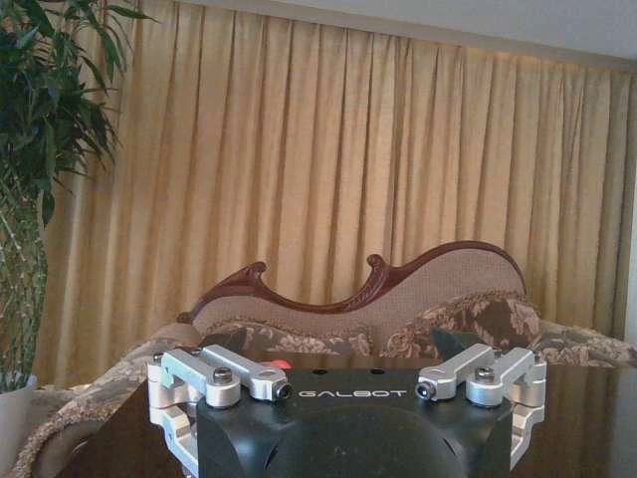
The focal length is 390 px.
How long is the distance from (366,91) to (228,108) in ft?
2.777

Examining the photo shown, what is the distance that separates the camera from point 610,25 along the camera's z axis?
2.025m

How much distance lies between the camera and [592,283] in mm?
2629

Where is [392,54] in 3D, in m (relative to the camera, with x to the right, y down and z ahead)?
(0.452, -1.180, 2.424)

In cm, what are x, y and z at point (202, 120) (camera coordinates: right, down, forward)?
(-68.8, -72.1, 228.9)

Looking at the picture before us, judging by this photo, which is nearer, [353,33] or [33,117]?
[33,117]

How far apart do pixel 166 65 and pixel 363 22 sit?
118.8 centimetres

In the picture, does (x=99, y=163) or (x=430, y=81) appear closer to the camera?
(x=99, y=163)

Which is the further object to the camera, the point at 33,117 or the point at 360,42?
the point at 360,42

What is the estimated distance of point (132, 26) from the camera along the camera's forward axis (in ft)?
7.166

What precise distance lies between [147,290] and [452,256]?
5.595ft

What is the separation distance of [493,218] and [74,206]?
2.535 m

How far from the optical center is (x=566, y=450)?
0.407 m

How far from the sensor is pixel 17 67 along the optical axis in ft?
4.759

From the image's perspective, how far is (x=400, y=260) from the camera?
2.440m

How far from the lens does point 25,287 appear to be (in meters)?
1.631

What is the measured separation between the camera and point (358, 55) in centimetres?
241.3

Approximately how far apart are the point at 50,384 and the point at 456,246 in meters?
2.334

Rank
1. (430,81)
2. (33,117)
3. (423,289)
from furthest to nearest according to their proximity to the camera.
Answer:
(430,81)
(423,289)
(33,117)

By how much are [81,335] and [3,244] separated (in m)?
0.844

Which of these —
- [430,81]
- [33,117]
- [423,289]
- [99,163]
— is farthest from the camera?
[430,81]

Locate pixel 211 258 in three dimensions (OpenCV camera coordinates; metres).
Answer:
(-0.639, 0.084, 2.309)

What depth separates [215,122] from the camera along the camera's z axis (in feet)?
7.547
